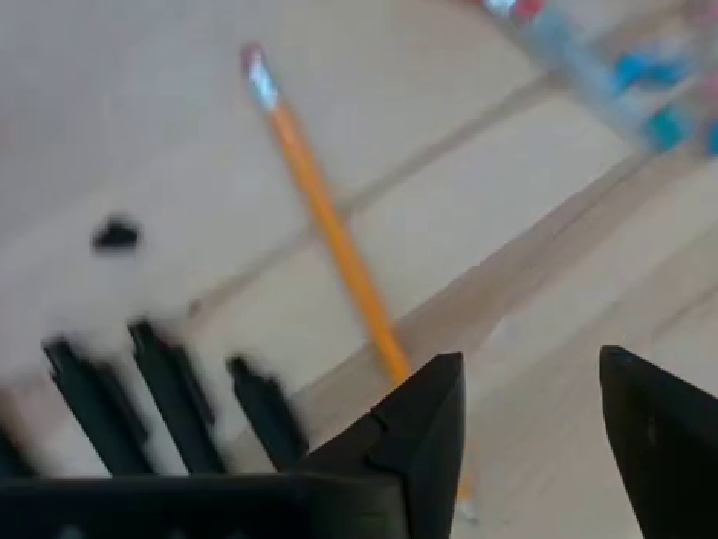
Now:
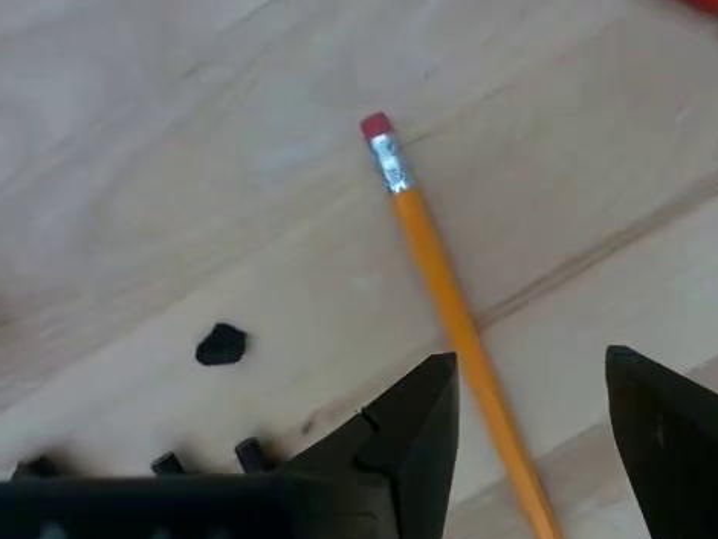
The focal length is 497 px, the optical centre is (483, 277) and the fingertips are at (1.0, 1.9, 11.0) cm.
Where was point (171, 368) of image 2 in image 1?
[64, 258]
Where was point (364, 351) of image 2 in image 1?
[245, 238]
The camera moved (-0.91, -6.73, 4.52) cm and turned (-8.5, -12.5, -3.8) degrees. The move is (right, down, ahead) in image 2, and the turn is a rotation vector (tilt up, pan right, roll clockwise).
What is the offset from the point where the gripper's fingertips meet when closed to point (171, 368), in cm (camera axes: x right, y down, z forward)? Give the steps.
Same point in image 1: (64, 258)
Lens distortion: small
With the camera's turn undone = (64, 258) rotated by (8.5, 12.5, 3.8) degrees = (221, 170)
Disparity in y = 170 - 368 = -198 px
Pixels from centre = 170 - 277 = -107 px
Depth = (focal length * move down - pixels from centre * move ahead) / disparity = (497 * (-6.73) - (-107) * 4.52) / (-198) = (-3344.81 - (-483.64)) / (-198) = -2861.17 / (-198) = 14.5 cm
Right of the camera = (x - centre x) * depth / focal length = (171 - 483) * 14.5 / 497 = -9.1 cm
Down from the camera = (y - centre y) * depth / focal length = (368 - 277) * 14.5 / 497 = 2.7 cm
Offset = (right, down, depth) - fingertips = (-9.1, 2.7, 14.5) - (1.0, 1.9, 11.0) = (-10.1, 0.8, 3.5) cm
Is that point where the fingertips would close? no
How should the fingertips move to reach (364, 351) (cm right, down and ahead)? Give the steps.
Same point in image 1: (245, 238)
Lens distortion: small
With the camera's turn undone = (245, 238) rotated by (8.5, 12.5, 3.8) degrees = (369, 156)
Disparity in y = 156 - 351 = -195 px
Pixels from centre = 156 - 277 = -121 px
Depth = (focal length * move down - pixels from centre * move ahead) / disparity = (497 * (-6.73) - (-121) * 4.52) / (-195) = (-3344.81 - (-546.92)) / (-195) = -2797.89 / (-195) = 14.3 cm
Right of the camera = (x - centre x) * depth / focal length = (364 - 483) * 14.3 / 497 = -3.4 cm
Down from the camera = (y - centre y) * depth / focal length = (351 - 277) * 14.3 / 497 = 2.1 cm
Offset = (right, down, depth) - fingertips = (-3.4, 2.1, 14.3) - (1.0, 1.9, 11.0) = (-4.4, 0.2, 3.3) cm
Is that point where the fingertips would close? no
